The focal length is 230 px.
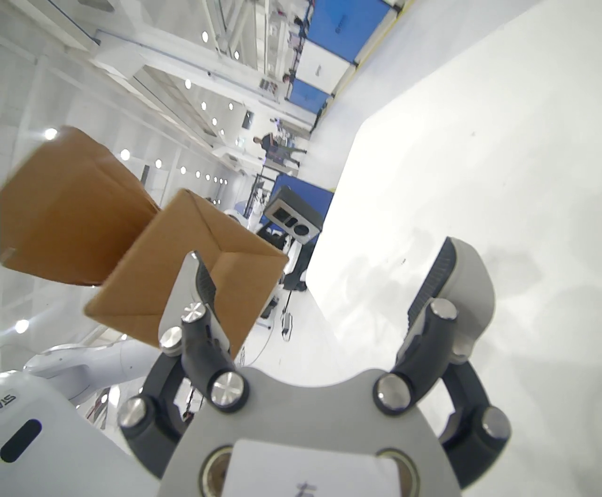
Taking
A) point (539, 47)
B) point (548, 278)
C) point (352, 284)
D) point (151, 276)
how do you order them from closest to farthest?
point (151, 276) < point (548, 278) < point (539, 47) < point (352, 284)

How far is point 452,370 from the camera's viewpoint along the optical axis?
7.4 cm

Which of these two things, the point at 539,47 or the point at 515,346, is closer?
the point at 515,346

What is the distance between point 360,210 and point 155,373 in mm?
541

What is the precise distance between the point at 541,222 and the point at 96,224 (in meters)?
0.35

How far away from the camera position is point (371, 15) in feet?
9.78

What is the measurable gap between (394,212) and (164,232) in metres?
0.39

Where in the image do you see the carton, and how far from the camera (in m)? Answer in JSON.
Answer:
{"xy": [169, 254], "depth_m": 0.136}

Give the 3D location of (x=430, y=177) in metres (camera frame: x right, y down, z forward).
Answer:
(0.207, -0.101, 0.371)

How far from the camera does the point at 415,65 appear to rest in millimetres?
1985

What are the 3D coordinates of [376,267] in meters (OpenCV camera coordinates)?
(0.134, 0.053, 0.418)

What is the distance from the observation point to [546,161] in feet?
0.70

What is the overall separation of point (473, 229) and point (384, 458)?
11.57 inches

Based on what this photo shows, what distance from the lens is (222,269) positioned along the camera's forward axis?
0.542ft

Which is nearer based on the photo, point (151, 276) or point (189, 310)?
point (189, 310)

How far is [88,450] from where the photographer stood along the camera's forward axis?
30.2cm

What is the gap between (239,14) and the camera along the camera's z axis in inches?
169.19

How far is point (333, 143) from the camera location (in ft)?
12.14
